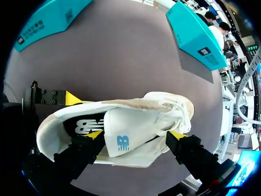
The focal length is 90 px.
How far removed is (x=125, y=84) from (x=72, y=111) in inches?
5.16

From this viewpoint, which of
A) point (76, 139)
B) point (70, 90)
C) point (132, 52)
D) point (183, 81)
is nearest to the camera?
point (76, 139)

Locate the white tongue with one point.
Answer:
(126, 137)

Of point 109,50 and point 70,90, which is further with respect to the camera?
point 109,50

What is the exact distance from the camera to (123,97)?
181mm

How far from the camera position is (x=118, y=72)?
17.9 cm

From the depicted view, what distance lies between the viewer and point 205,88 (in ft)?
1.042

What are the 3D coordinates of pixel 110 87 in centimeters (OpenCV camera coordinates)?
(-5.4, -2.7, 17.2)

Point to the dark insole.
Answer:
(83, 126)

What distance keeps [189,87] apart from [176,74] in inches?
2.94

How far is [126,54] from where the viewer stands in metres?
0.188

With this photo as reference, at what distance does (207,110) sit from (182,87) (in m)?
0.230

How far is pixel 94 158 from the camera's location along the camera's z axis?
74 mm

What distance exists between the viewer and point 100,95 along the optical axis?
0.164 metres

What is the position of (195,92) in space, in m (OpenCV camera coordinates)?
(0.231, -0.031, 0.278)

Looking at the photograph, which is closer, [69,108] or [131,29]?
[69,108]

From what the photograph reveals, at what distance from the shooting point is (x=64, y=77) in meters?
0.135

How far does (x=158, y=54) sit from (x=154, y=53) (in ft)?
0.051

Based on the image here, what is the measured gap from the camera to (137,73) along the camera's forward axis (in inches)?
7.68
